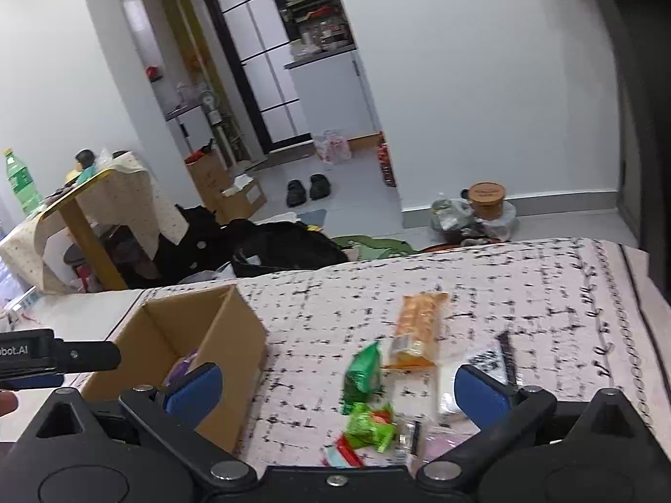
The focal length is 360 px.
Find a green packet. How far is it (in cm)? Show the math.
Location: (363, 374)
Edges: (343, 377), (380, 378)
Size in pixels = sqrt((380 - 343)^2 + (378 - 377)^2) = 37 px
Real size ≈ 3.0 cm
Distance = focal length * real size / size in pixels = 360 * 3.0 / 37 = 29.2 cm
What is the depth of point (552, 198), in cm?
117.9
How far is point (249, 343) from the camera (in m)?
0.364
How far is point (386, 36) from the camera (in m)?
1.013
